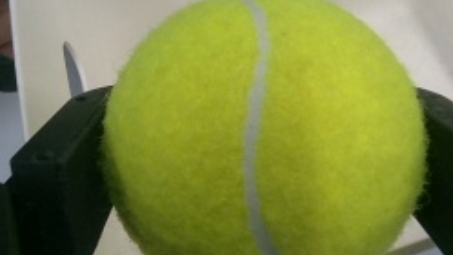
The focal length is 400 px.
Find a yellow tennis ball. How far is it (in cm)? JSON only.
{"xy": [264, 142], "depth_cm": 6.6}
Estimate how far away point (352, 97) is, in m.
0.07
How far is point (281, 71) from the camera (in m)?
0.07
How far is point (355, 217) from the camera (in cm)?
6.9
